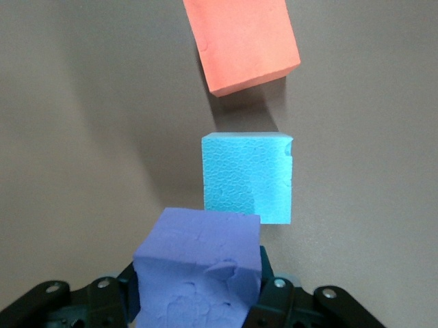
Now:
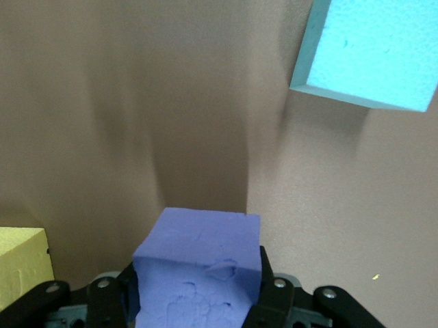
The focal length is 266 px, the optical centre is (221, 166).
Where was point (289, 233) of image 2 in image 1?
hidden
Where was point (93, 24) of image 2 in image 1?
[58, 181]
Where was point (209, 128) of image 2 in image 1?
hidden
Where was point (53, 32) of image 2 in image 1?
[31, 192]
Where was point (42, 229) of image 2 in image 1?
out of view
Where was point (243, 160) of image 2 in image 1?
hidden
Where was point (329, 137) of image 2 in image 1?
hidden
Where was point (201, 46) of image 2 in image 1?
[140, 180]
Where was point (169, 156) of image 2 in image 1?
hidden
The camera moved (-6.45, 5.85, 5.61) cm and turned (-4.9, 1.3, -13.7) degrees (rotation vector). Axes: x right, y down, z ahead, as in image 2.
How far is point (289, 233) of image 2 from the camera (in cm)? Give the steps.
Match in image 1: hidden, so can't triangulate
Estimated depth ≈ 21.4 cm
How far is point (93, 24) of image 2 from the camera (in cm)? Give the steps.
Match in image 1: (58, 181)
Lens distortion: small
Corrected for the turn = (58, 181) rotated by (4.9, -1.3, 13.7) degrees = (53, 118)
Disparity in y = 118 − 24 = 94 px
Pixels from centre = 118 − 166 = -48 px
Depth = (focal length × move down − pixels from centre × move ahead) / disparity = (266 × 5.85 − (-48) × 5.61) / 94 = (1556.1 − (-269.28)) / 94 = 1825.38 / 94 = 19.4 cm
